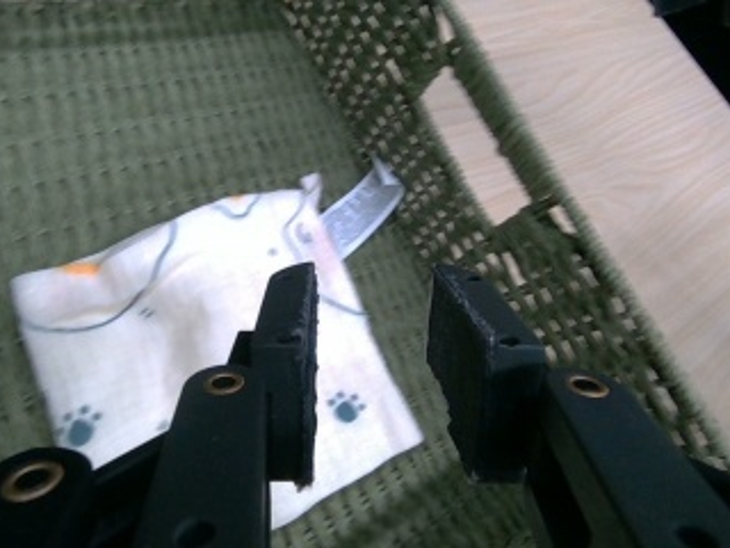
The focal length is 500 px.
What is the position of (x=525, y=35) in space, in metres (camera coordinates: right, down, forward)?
(0.150, -0.224, 0.475)

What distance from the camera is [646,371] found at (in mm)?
207

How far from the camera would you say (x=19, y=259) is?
0.220 m

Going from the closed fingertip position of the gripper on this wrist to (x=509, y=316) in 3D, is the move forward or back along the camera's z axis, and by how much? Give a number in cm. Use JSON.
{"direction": "back", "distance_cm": 3.0}

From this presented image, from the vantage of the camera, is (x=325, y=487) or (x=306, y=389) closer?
(x=306, y=389)

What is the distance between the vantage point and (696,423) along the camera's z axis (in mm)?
200

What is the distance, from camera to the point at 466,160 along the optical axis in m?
0.376

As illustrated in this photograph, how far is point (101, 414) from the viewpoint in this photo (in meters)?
0.198

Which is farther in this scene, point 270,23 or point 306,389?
point 270,23

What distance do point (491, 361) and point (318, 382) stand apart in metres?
0.176

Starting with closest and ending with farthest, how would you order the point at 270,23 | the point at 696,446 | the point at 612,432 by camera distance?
the point at 612,432, the point at 696,446, the point at 270,23

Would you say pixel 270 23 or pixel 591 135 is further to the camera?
pixel 591 135

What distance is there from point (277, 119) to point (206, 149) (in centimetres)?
5.3

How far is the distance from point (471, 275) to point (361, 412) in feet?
0.534

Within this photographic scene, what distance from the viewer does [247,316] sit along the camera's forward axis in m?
0.233

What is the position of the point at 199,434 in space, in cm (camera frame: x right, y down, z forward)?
(-2.0, 2.0, 6.0)

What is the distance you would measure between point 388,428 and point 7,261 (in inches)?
7.80

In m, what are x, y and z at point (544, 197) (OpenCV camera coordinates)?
(0.077, -0.033, 0.219)

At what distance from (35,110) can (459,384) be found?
27.1 centimetres

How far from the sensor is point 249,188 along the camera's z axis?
0.285 meters

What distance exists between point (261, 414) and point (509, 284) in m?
0.208

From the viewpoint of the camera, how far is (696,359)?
39.6cm

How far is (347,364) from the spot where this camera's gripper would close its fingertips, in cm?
14.2

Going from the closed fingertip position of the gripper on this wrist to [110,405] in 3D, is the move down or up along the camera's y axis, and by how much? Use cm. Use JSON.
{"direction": "down", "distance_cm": 4.7}

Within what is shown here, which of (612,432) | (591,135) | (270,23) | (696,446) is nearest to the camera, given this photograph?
(612,432)

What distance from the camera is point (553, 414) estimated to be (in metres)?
0.069

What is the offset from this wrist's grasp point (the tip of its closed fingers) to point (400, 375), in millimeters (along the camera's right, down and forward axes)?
(18, 49, 164)
